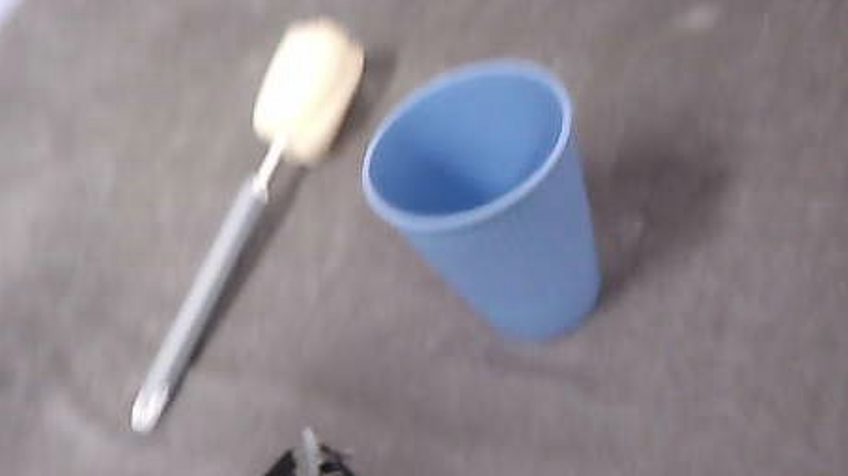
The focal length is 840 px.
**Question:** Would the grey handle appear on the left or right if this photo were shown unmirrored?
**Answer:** left

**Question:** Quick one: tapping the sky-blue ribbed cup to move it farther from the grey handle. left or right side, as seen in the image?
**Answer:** left

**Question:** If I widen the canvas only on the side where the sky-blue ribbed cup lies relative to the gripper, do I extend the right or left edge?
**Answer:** right

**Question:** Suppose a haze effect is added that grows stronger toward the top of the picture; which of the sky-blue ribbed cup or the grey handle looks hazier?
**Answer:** the sky-blue ribbed cup

